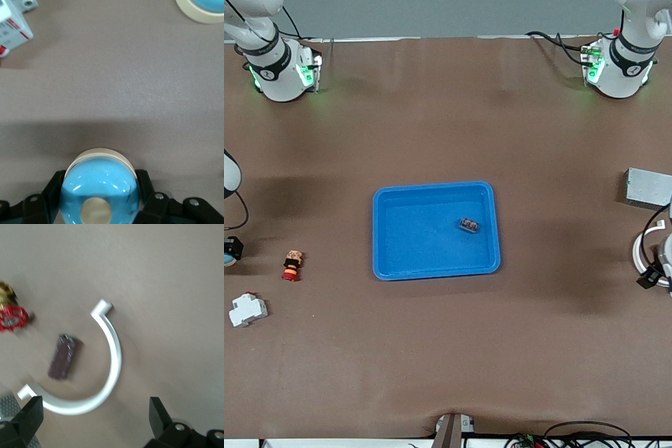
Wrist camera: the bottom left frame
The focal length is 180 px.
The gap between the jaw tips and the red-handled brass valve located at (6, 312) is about 18.0 cm.
